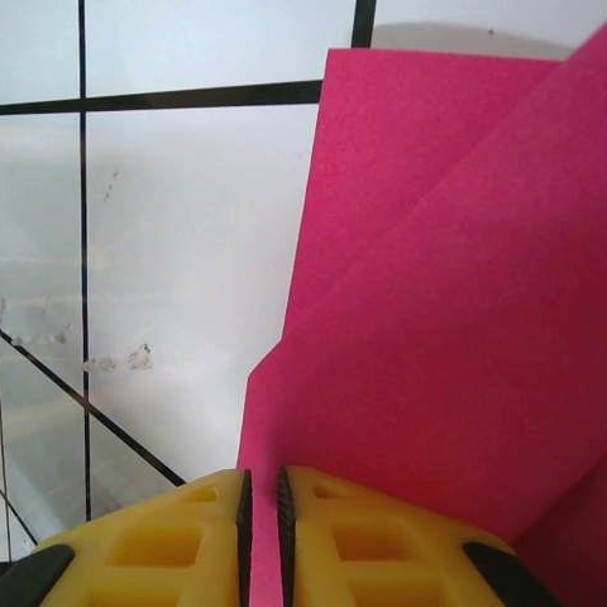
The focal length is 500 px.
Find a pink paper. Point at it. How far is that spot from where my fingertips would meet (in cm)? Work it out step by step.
Where the fingertips would meet: at (266, 493), depth ~ 9.3 cm
Pink paper: at (478, 359), depth ~ 6.5 cm
Forward = object depth - fingertip depth = 6.5 - 9.3 = -2.8 cm
Right of the fingertips ~ 2.7 cm
Down from the fingertips ~ -2.8 cm
Distance = sqrt(forward**2 + right**2 + down**2) = sqrt((-2.8)**2 + 2.7**2 + (-2.8)**2) = 4.8 cm
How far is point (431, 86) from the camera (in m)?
0.068
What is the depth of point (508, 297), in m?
0.061
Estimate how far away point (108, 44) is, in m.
0.135
